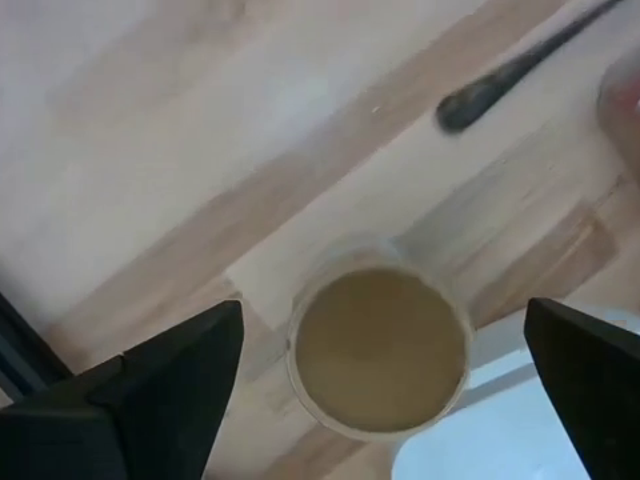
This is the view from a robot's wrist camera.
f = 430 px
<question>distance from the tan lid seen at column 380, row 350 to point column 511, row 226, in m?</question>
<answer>0.140</answer>
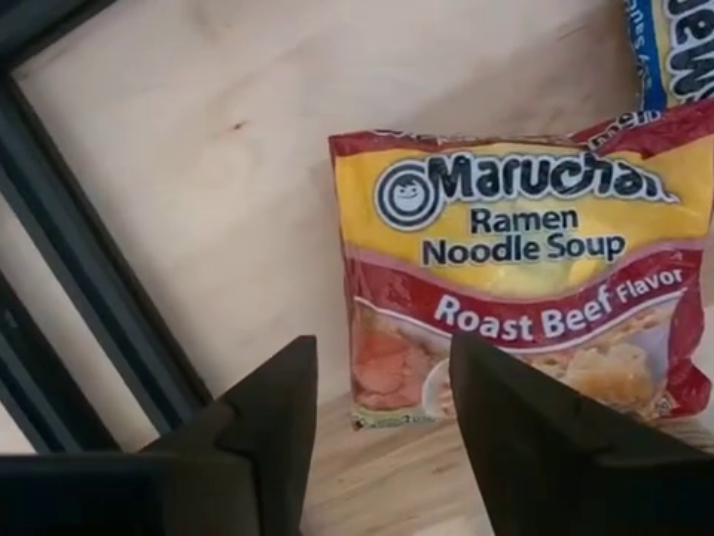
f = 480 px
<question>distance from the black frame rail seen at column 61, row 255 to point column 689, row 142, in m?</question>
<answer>0.234</answer>
